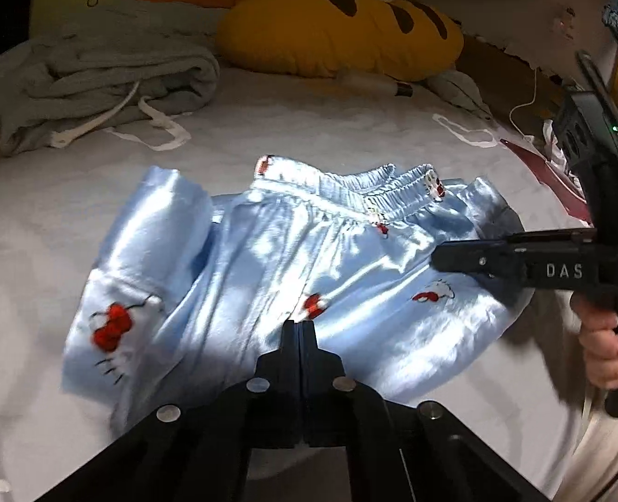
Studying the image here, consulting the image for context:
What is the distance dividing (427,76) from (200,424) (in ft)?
2.78

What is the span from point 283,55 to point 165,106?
22.7 cm

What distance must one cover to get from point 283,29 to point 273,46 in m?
0.04

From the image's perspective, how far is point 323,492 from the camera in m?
0.08

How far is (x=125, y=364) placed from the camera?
3.40 inches

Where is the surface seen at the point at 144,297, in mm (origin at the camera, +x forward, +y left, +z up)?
(93, 62, -18)

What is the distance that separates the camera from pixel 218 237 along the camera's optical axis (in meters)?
0.13

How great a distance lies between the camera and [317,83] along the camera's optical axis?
43.1 centimetres

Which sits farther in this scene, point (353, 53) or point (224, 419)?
point (353, 53)

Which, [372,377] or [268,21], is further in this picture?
[268,21]

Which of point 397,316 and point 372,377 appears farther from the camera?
point 397,316

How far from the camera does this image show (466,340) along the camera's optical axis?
0.384ft

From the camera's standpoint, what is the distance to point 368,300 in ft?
0.44

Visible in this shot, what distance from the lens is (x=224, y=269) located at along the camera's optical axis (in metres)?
0.12

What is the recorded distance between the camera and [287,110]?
1.041 ft

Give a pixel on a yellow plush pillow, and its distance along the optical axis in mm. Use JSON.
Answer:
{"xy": [337, 34], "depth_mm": 393}

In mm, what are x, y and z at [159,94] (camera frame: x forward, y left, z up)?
(277, 182, 197)

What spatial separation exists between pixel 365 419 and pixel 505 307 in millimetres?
120
